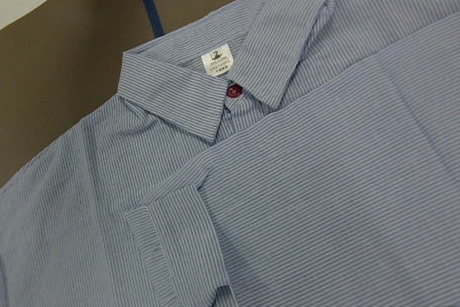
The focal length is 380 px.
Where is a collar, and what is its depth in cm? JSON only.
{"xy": [277, 14], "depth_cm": 31.3}
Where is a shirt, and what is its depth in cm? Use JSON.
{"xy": [41, 280], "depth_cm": 33.9}
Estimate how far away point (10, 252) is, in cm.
35.8
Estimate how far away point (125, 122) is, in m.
0.344
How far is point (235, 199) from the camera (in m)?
0.295
